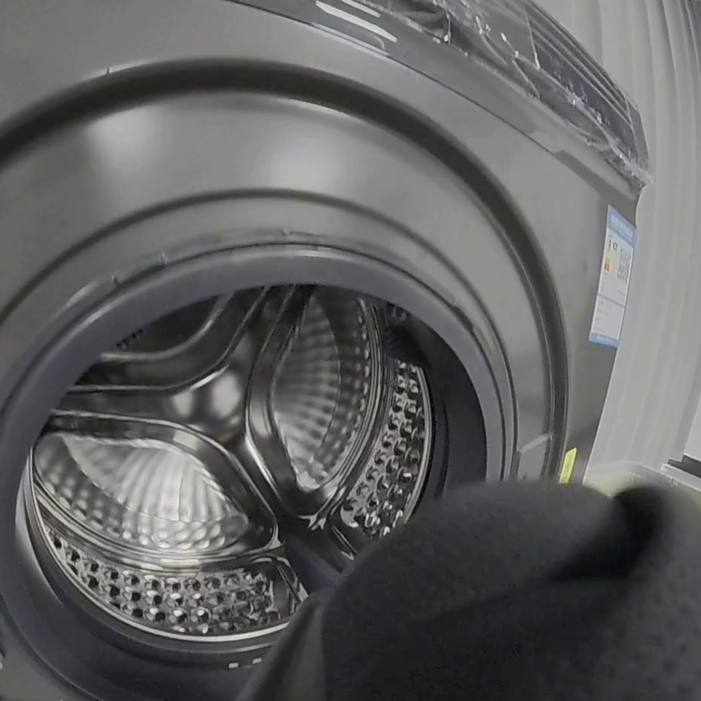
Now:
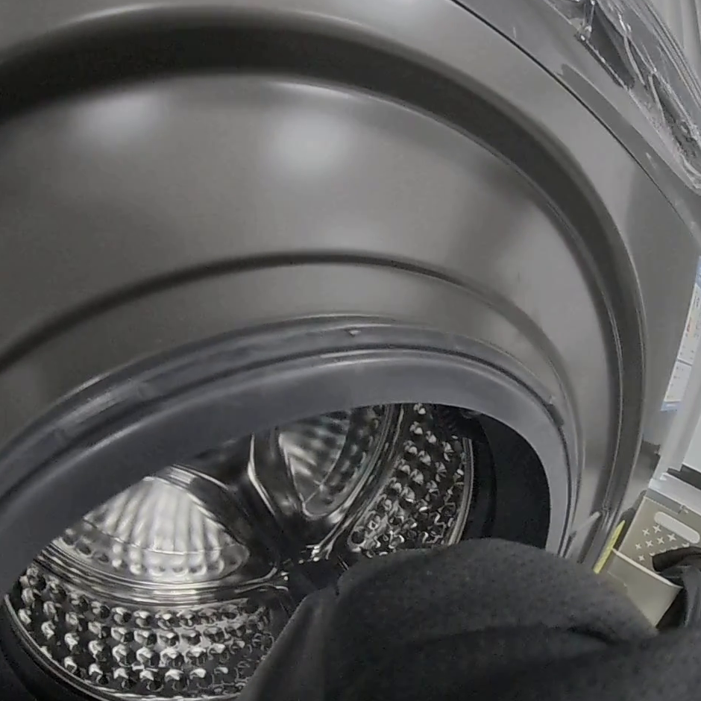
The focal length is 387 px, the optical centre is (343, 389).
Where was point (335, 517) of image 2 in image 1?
[328, 491]
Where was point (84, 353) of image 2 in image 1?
[129, 244]
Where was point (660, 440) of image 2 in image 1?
[601, 377]
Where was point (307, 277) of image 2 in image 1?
[258, 206]
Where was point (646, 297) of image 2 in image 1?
[544, 234]
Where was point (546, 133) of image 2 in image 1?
[417, 112]
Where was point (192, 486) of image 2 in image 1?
[196, 452]
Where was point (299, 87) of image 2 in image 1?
[255, 98]
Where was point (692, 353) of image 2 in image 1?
[623, 296]
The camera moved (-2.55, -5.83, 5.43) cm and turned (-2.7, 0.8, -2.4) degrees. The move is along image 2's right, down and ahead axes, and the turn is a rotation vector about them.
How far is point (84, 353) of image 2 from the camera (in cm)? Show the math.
In image 1: (129, 244)
Lens distortion: too large to triangulate
Depth by eye ≈ 7.5 cm
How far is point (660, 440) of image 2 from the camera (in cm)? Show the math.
In image 1: (601, 377)
Lens distortion: too large to triangulate
Depth by eye ≈ 25.5 cm
